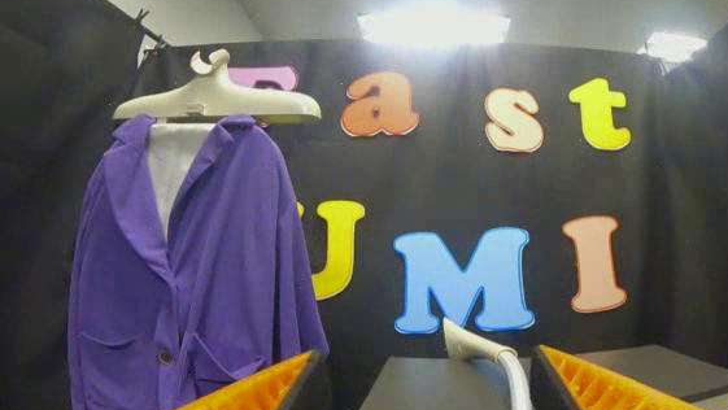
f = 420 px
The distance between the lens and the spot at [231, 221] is 0.548m.
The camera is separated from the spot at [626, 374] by 0.513m.
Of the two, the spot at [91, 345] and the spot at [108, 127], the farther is the spot at [108, 127].
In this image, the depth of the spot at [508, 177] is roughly 1.106m.
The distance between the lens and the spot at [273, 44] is 1.318m.
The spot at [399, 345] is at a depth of 1.023m.
